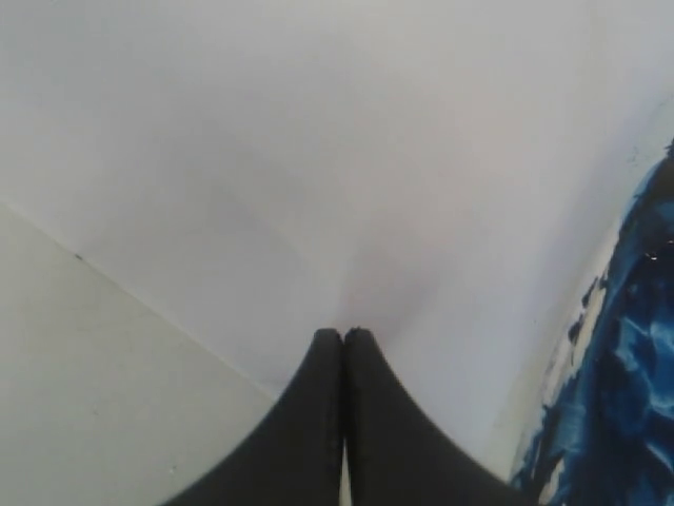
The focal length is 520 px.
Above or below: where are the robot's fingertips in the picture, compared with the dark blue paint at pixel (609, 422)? above
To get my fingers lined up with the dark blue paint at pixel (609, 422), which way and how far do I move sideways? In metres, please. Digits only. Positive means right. 0.080
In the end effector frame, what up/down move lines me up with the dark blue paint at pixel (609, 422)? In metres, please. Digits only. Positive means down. 0.036
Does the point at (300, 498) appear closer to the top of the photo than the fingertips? no
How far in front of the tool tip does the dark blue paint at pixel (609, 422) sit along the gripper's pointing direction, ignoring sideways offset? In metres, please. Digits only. 0.025
